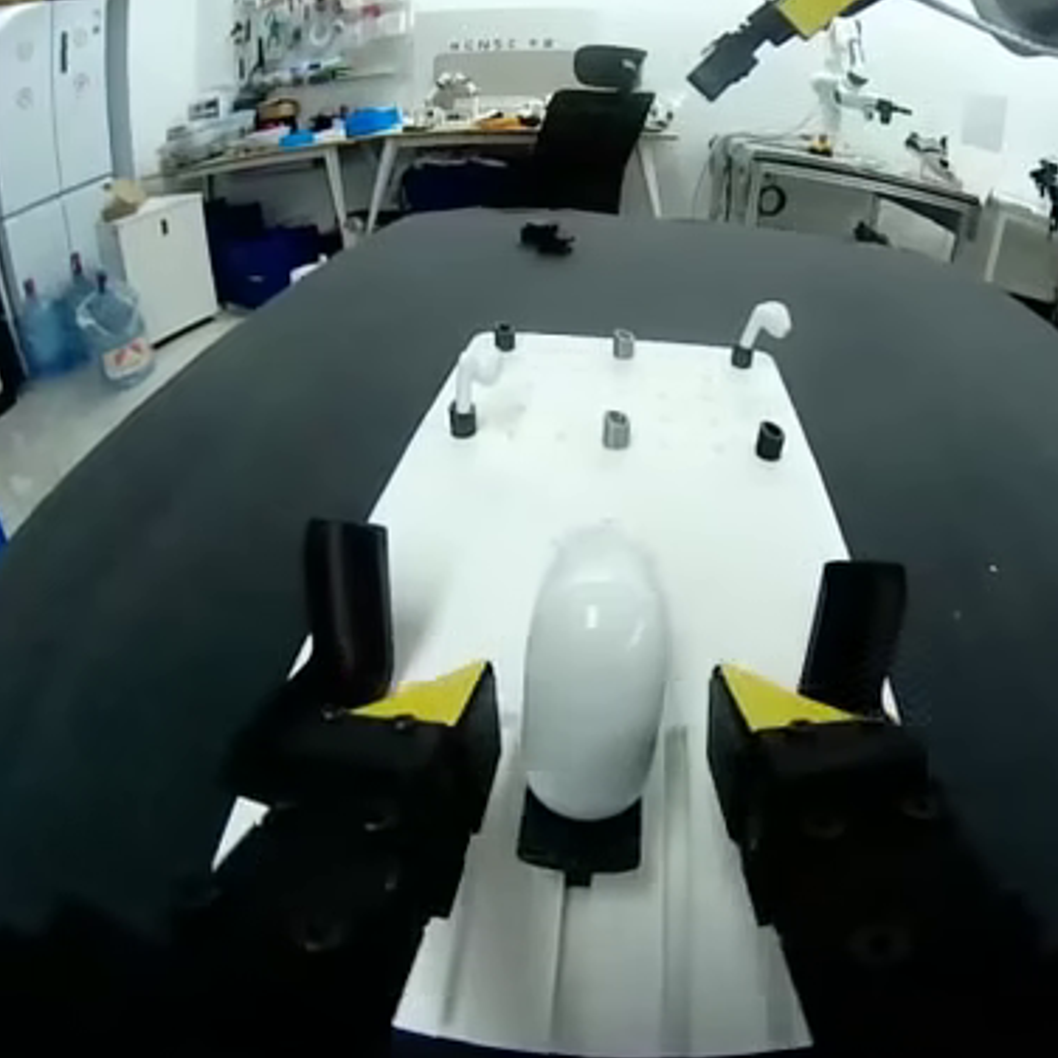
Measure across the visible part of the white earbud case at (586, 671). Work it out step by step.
Physical size ≈ 2.4 cm
Endpoints: (523, 665), (669, 680)
Size in the image = √((669 - 523)² + (680 - 665)²) = 147 px
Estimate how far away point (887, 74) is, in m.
2.297
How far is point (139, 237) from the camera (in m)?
1.772
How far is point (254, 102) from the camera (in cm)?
254.2
